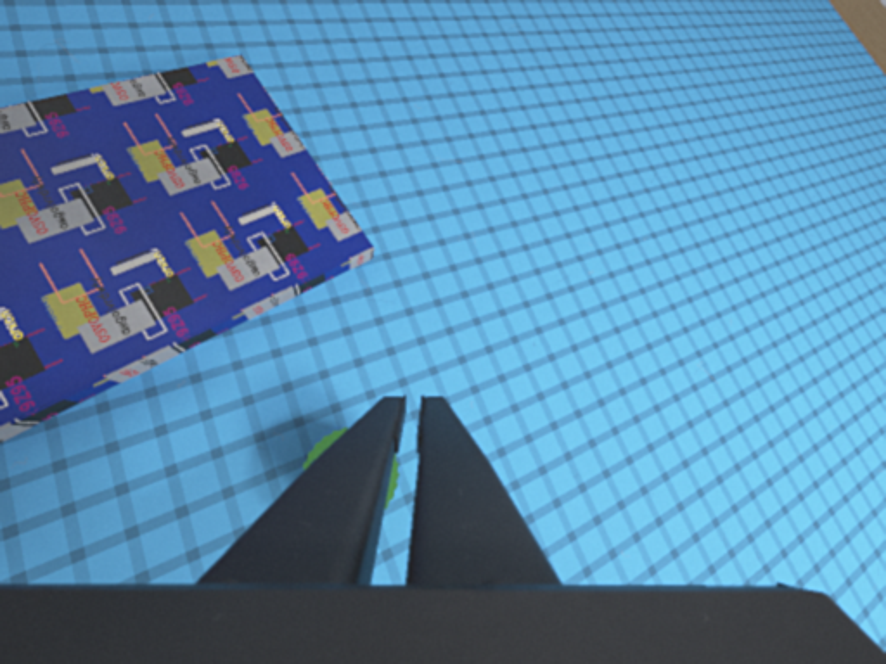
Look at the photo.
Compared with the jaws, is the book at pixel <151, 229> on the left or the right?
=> Left
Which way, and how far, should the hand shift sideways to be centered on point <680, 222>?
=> 23.0 cm right
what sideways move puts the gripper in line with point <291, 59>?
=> 10.4 cm left
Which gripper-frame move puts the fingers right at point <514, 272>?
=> 6.5 cm right, 2.4 cm up and 15.8 cm forward
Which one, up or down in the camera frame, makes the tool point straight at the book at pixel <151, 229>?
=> Up
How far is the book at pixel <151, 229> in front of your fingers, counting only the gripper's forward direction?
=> 9.4 cm
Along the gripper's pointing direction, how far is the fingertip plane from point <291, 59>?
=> 21.2 cm
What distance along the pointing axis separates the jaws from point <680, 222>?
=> 23.5 cm
